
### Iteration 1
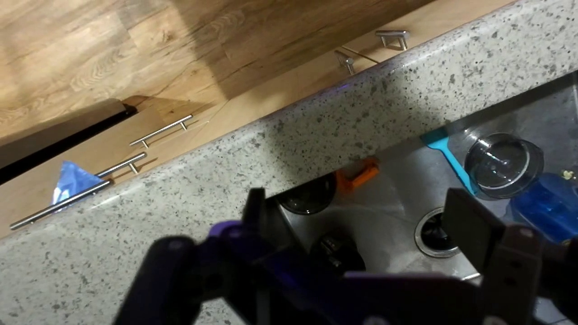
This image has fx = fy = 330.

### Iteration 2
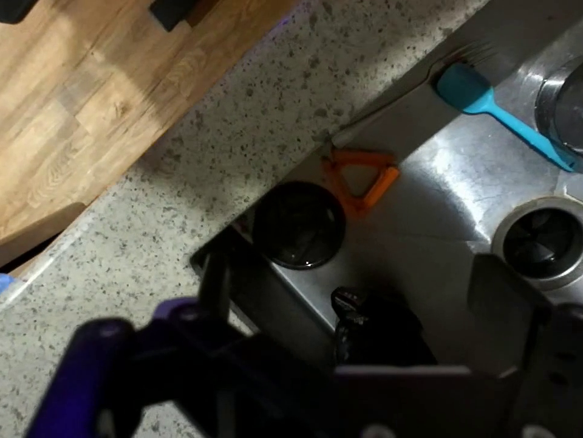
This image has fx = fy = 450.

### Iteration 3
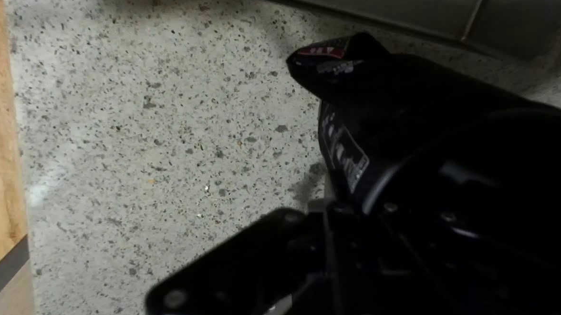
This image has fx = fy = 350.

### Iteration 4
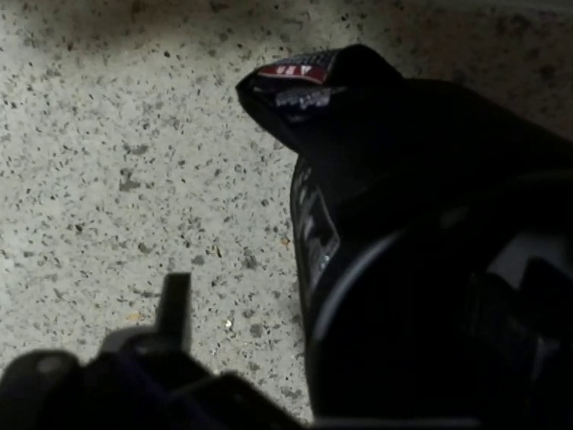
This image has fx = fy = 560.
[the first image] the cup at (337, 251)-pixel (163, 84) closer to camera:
The cup at (337, 251)
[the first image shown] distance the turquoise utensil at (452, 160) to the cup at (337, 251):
25.0 centimetres
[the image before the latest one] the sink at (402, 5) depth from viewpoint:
30.3 centimetres
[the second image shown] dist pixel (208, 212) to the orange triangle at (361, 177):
21.1 centimetres
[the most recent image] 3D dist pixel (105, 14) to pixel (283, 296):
18.1 centimetres
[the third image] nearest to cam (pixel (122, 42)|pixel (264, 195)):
Pixel (122, 42)
